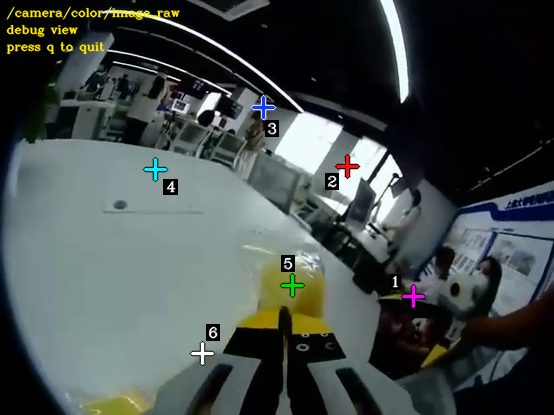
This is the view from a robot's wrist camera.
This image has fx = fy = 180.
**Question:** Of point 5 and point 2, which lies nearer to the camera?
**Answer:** Point 5.

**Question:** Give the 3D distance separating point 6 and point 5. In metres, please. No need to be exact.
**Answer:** I get 0.2 metres.

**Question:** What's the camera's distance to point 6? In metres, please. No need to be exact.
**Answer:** I'd say 0.2 metres.

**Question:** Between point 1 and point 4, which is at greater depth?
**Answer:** That would be point 4.

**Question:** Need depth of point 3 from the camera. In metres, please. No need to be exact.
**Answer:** It's about 5.3 metres away.

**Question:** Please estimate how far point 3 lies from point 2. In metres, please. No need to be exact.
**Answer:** It comes to 3.6 metres.

